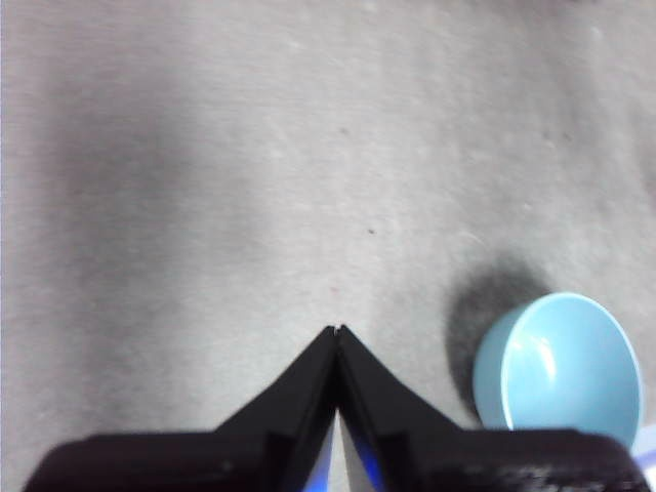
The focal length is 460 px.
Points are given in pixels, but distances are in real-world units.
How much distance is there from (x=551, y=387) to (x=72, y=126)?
1.194 ft

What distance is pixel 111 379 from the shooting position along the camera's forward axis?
24.0cm

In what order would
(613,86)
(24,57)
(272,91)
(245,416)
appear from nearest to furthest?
(245,416) < (24,57) < (272,91) < (613,86)

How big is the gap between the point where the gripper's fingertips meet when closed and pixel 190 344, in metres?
0.160

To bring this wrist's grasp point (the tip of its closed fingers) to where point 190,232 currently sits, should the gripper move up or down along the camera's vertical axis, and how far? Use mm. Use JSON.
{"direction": "up", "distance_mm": 38}

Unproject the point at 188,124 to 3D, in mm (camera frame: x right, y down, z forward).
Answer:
(-89, -74, 282)

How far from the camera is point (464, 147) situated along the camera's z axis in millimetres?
364

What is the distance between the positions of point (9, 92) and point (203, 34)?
0.115m

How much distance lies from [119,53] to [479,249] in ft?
0.897

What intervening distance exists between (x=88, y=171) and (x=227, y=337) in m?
0.119

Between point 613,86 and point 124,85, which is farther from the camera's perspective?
point 613,86

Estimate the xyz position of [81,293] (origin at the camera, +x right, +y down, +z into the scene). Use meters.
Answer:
(-0.132, 0.024, 0.243)

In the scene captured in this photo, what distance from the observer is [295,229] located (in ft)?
0.972

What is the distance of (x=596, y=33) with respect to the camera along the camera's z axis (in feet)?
1.495

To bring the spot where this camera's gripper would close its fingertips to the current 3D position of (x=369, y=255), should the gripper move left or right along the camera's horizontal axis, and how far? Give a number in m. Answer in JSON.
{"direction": "right", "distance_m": 0.022}

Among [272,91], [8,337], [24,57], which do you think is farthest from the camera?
[272,91]

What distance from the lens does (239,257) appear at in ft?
0.915

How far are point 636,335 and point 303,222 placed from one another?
1.025ft

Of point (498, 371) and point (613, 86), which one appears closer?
point (498, 371)

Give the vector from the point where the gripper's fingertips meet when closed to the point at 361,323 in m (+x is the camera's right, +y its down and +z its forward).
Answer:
(0.016, 0.020, 0.179)

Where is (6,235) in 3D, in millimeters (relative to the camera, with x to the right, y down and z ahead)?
(-166, -6, 236)

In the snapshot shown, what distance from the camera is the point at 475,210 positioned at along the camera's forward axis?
35.7cm

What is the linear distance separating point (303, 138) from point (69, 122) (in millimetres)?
136

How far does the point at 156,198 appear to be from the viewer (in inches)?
10.51

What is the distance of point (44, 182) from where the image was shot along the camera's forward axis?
24.7 cm

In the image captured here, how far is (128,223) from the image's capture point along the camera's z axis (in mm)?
259
